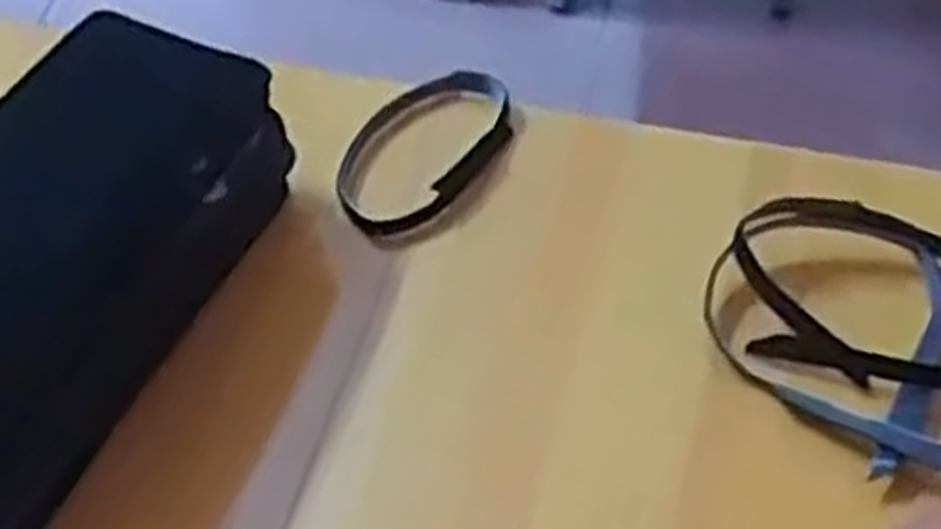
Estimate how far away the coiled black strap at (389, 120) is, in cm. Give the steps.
Opposite edges: (492, 75), (352, 224)
Real span ≈ 8.3 cm
Span in pixels = √((492 - 352)² + (224 - 75)²) = 204 px
Focal length ≈ 1260 px
Depth = focal length · real span / span in pixels = 1260 · 8.3 / 204 = 51.3 cm
